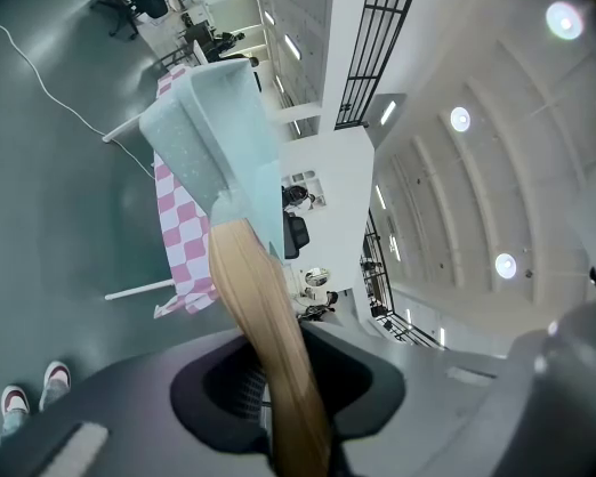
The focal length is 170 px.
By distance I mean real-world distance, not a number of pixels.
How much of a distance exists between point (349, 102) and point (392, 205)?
575.8cm

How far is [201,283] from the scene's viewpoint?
53.5cm

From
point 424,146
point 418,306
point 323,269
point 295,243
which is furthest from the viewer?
point 418,306

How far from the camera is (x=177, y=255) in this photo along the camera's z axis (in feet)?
1.781

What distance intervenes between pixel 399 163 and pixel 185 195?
835.8 cm

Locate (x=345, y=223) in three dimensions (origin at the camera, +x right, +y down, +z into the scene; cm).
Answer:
(114.4, -37.4, 410.0)

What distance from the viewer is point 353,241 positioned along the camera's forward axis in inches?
161.98

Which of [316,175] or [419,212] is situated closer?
[316,175]

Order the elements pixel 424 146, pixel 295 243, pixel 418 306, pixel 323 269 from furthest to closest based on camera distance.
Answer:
1. pixel 418 306
2. pixel 424 146
3. pixel 323 269
4. pixel 295 243

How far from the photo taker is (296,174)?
4025 millimetres

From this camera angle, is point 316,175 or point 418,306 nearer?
point 316,175

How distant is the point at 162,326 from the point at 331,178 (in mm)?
4238

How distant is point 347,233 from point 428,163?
448.3cm

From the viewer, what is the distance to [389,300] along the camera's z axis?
5725 mm

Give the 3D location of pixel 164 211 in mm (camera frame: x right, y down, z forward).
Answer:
(-506, -106, 549)

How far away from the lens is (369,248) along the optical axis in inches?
232.72

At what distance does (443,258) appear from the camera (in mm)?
5420

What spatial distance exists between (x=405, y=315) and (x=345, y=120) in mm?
8051

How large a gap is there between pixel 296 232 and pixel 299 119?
318.2 centimetres

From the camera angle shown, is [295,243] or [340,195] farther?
[340,195]

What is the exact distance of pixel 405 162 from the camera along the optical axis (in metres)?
6.272

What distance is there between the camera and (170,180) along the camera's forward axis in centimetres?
55.5

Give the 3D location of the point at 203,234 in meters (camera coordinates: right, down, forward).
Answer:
(-0.323, -0.015, 0.543)
